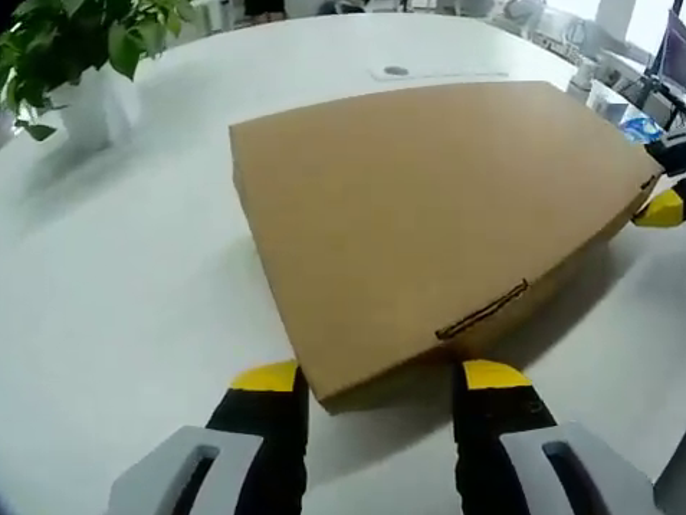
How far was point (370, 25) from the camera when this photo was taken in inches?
25.23

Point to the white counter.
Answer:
(98, 288)

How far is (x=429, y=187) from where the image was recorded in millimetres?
121

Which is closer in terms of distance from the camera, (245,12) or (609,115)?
(609,115)

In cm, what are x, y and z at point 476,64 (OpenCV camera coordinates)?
(25.7, -38.2, 46.9)

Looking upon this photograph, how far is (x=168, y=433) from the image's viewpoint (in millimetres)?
143

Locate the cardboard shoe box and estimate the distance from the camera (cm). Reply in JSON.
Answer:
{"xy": [436, 223], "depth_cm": 11.1}

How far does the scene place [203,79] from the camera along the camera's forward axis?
438 millimetres

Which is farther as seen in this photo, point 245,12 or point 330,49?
point 245,12

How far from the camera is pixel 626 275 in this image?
0.614 ft

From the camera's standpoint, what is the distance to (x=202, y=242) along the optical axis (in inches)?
8.91

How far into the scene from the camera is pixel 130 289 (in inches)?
7.91

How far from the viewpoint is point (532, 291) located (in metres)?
0.104

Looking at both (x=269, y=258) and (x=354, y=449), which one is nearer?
(x=269, y=258)

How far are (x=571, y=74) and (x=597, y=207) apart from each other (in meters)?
0.774

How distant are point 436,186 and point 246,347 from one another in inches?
5.67

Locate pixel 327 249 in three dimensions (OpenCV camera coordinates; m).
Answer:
(-0.006, -0.003, 0.106)

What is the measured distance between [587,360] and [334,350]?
19.0cm

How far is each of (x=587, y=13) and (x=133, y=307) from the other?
17.733 feet
